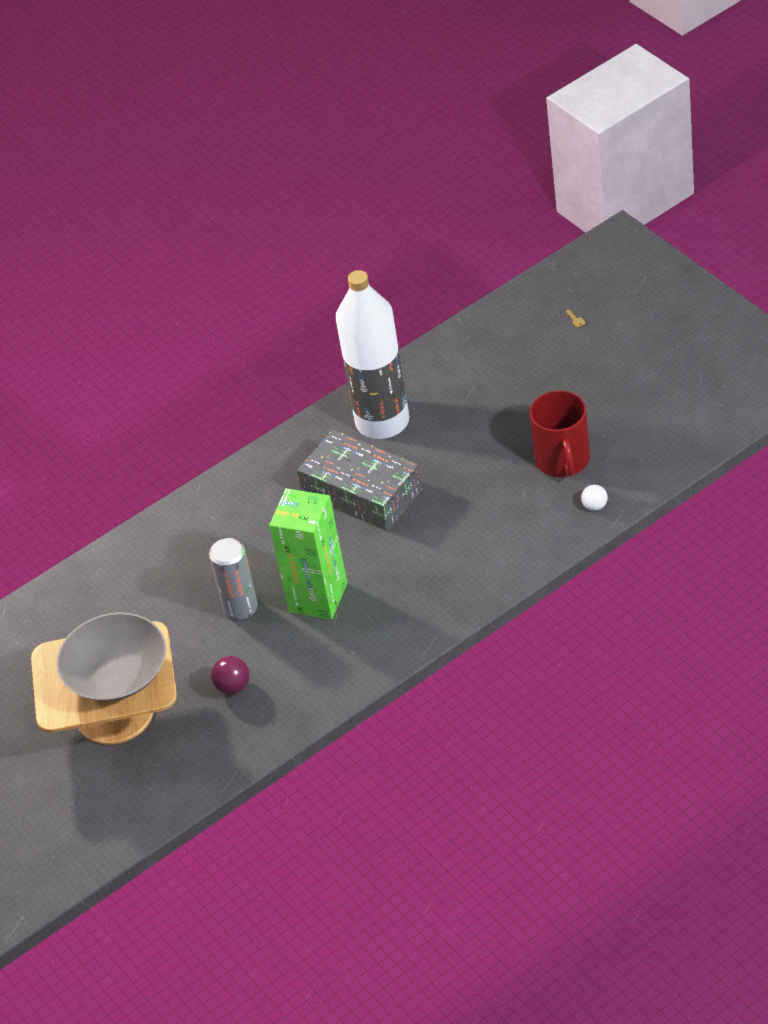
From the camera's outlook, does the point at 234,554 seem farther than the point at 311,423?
No

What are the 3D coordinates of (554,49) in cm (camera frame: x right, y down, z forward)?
(39.7, -107.8, 607.1)

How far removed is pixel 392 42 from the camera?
242.57 inches

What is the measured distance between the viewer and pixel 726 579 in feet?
16.20

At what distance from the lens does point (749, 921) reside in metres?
4.43

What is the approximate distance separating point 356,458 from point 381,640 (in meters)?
0.33

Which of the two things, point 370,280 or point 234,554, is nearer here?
point 234,554

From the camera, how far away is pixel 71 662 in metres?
3.77

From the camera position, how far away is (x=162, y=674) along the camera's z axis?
3.76 meters

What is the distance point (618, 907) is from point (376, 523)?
35.65 inches

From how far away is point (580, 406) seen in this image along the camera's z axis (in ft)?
13.21

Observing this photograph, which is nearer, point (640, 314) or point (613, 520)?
point (613, 520)

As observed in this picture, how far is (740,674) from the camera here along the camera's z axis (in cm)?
478.4

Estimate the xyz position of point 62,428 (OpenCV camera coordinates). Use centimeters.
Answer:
(-67.0, -17.4, 542.5)

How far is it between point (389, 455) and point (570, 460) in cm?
28.5

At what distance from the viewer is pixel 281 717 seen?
3.80 metres

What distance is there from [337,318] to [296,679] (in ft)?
1.87
